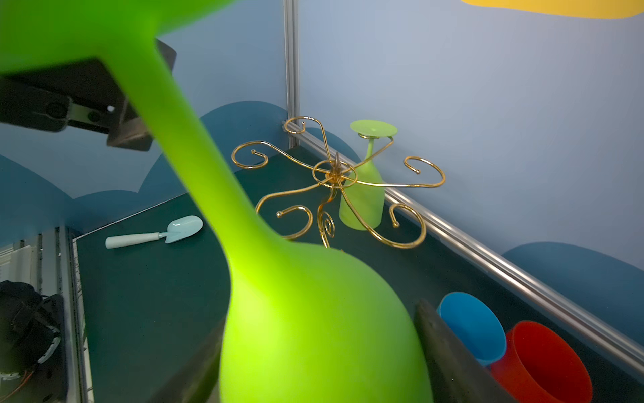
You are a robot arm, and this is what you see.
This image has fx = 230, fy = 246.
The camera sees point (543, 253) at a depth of 468 mm.
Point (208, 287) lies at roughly 492 mm from the camera.
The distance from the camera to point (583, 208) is 395 mm.
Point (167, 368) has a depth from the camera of 387 mm.
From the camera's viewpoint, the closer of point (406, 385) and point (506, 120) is point (406, 385).
